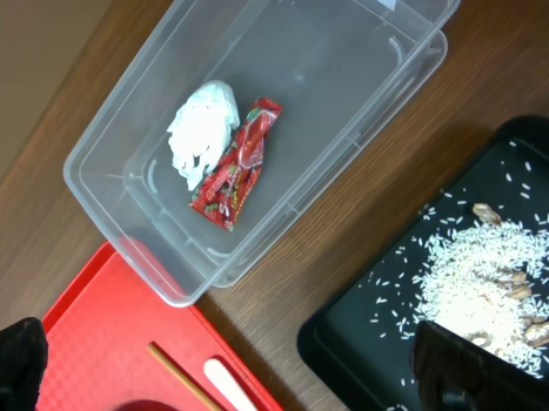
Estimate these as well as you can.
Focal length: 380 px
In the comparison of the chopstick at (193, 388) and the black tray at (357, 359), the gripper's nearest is the black tray.
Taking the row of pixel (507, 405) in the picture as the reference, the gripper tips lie above it.
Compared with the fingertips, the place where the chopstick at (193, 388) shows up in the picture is lower.
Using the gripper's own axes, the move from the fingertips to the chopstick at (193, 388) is 3.9 cm left, 28.7 cm down and 21.7 cm forward.
